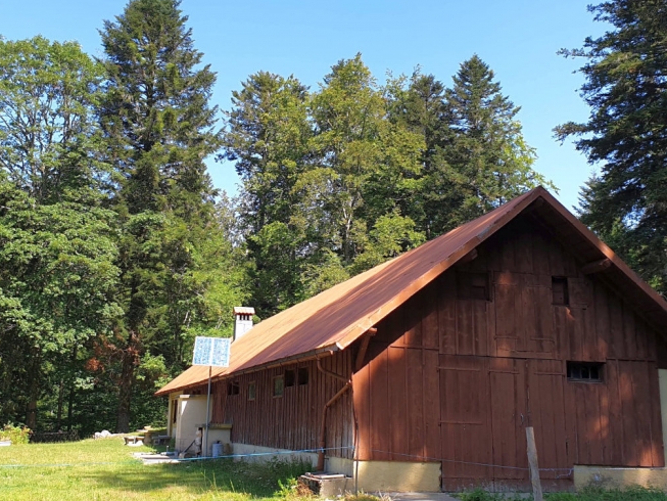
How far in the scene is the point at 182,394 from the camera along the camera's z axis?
23.8 metres

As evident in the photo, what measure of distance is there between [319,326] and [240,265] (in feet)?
88.1

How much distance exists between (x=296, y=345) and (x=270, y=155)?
91.1 feet

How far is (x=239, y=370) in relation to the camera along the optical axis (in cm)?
1577

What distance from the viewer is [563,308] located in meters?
14.1

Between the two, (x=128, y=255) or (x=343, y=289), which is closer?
(x=343, y=289)

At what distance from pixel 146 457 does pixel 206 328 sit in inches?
527

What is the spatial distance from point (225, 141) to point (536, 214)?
2904 centimetres

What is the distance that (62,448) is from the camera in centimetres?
2479

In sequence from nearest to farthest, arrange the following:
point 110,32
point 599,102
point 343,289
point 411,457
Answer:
1. point 411,457
2. point 343,289
3. point 599,102
4. point 110,32

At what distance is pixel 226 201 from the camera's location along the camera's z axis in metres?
51.6

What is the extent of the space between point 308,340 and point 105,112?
89.5 ft

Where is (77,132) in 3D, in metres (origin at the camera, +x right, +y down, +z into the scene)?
(-12.98, -5.99, 32.66)

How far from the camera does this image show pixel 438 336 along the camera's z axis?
42.9ft

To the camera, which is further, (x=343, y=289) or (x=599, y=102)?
(x=599, y=102)

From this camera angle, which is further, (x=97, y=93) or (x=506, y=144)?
(x=506, y=144)

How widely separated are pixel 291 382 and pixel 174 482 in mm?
3509

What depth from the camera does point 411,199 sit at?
129ft

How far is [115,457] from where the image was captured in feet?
68.1

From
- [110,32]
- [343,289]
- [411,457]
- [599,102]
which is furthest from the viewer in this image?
[110,32]

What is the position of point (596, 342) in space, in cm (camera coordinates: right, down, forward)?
(533, 187, 1414)

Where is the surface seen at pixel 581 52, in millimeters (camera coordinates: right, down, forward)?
(11116, -8914, 31377)

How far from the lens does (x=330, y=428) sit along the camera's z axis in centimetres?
1308
